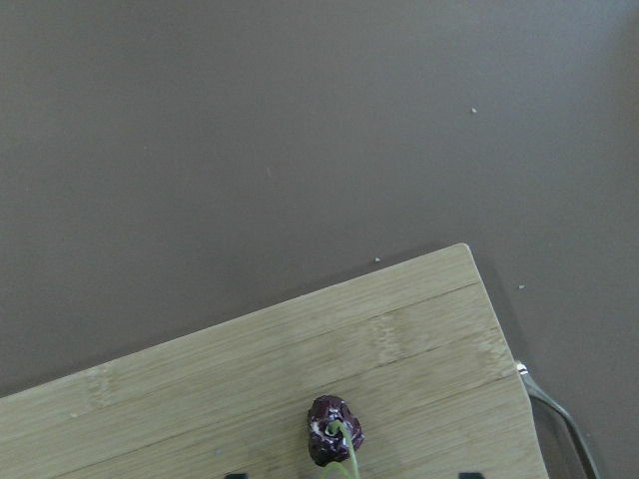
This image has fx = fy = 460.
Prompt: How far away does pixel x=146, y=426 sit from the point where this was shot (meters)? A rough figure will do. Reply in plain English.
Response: The camera is separated from pixel x=146, y=426 by 0.22 meters.

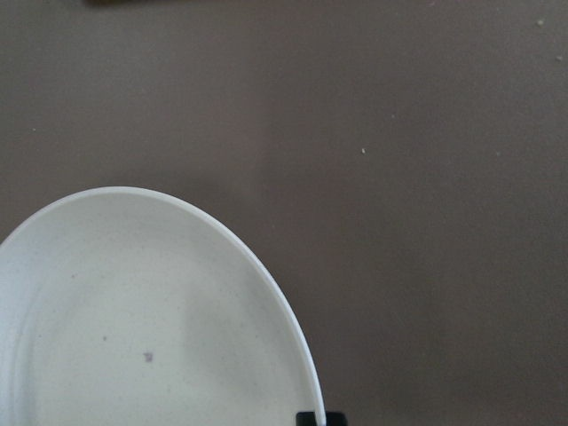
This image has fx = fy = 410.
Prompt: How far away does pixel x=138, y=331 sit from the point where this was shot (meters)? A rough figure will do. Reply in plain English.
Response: The camera is separated from pixel x=138, y=331 by 0.21 meters.

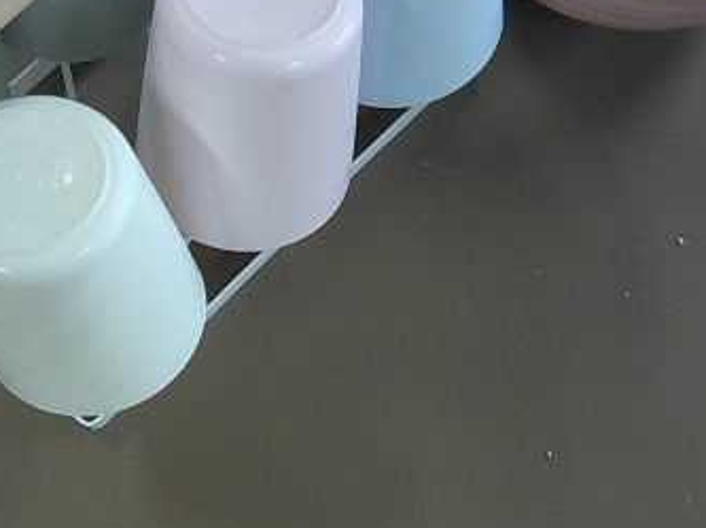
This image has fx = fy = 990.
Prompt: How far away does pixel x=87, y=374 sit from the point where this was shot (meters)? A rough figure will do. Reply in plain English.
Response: The camera is separated from pixel x=87, y=374 by 0.29 meters.

